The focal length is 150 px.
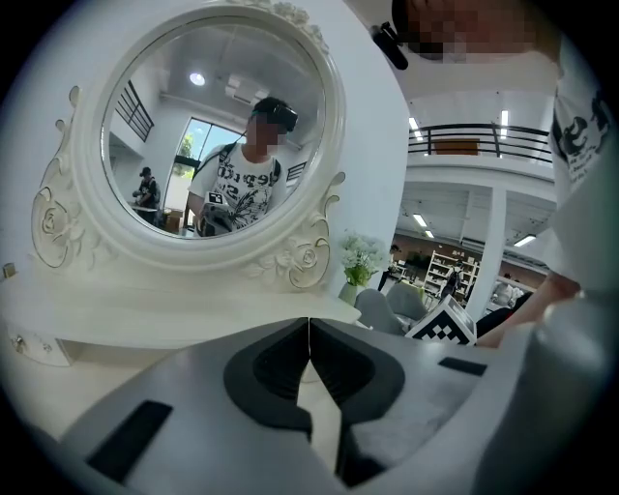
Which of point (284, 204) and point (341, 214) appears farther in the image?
point (341, 214)

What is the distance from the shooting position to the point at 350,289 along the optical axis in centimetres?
42.4

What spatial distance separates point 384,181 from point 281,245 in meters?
0.549

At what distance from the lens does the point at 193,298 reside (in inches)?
8.48

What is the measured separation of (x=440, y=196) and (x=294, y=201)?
3.706 meters

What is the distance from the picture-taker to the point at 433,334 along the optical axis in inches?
5.01

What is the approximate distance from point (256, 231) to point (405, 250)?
242.09 inches

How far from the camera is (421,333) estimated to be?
5.46 inches

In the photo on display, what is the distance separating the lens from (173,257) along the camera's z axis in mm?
181

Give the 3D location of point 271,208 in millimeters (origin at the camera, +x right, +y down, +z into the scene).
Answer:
(-76, -77, 276)

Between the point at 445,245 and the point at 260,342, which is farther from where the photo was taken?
the point at 445,245

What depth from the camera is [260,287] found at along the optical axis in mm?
297

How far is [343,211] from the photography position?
42.4cm

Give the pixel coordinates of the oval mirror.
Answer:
(208, 136)

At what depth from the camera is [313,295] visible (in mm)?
376

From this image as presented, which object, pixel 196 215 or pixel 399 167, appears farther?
pixel 399 167

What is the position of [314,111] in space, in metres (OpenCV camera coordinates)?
(0.012, -0.331, 0.279)

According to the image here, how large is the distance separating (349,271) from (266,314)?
0.818 feet
